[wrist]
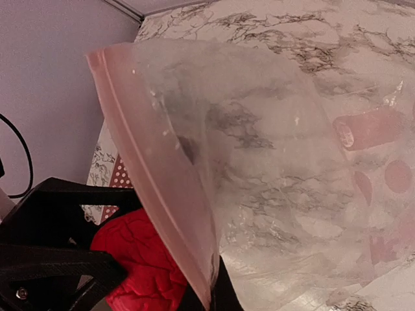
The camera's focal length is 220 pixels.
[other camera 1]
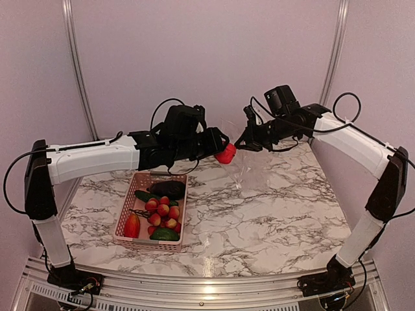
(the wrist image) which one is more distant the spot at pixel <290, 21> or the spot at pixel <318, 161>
the spot at pixel <290, 21>
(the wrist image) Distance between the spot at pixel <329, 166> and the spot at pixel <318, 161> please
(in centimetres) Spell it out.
two centimetres
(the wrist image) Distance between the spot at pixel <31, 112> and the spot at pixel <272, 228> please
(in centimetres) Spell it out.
seventy centimetres
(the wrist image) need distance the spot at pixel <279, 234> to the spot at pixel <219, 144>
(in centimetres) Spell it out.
seventeen centimetres
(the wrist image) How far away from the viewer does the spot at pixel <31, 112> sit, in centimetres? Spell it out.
fifty-three centimetres
